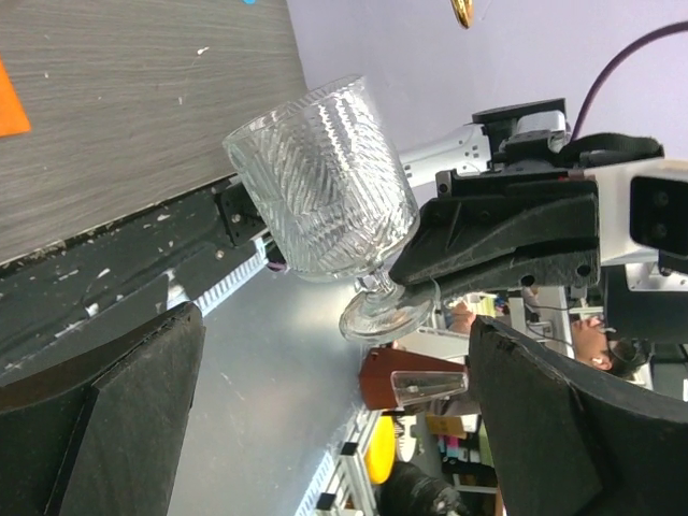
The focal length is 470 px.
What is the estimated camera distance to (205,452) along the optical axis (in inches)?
19.73

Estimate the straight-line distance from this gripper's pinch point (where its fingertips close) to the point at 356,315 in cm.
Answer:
8.5

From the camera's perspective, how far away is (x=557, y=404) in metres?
0.08

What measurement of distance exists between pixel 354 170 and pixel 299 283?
1.821ft

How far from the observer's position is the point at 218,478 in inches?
20.32

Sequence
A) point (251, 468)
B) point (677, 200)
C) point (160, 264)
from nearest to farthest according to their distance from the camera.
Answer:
point (677, 200)
point (160, 264)
point (251, 468)

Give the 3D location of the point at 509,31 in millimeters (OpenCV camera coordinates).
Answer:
(264, -362, 738)

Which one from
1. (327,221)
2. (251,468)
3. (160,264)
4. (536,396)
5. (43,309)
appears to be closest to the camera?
(536,396)

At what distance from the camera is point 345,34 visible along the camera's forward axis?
0.82 m

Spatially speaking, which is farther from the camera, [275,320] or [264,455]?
[275,320]

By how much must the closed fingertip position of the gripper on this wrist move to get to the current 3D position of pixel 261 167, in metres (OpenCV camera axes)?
(-0.030, -0.055, 0.035)

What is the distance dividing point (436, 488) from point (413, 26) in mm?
3055

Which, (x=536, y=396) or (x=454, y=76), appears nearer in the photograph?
(x=536, y=396)

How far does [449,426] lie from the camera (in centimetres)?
448.7

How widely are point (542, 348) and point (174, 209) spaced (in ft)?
1.51

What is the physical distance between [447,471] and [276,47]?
5214 millimetres

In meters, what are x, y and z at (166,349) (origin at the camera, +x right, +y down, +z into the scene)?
(-0.044, 0.023, 0.114)

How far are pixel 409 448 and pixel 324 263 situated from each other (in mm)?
2744

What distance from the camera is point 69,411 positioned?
0.246ft

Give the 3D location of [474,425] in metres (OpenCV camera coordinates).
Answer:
(1.242, 1.591, 4.391)

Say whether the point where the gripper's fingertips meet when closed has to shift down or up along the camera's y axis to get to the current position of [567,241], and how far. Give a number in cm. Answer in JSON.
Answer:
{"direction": "up", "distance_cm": 2.8}

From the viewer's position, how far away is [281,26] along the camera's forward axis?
2.496ft

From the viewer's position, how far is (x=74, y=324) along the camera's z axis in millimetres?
378

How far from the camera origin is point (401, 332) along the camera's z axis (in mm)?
222

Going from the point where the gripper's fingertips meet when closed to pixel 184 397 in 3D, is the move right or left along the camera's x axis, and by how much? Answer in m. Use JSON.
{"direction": "left", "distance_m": 0.042}

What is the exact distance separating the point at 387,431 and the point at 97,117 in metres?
2.13

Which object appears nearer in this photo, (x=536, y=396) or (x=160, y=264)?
(x=536, y=396)
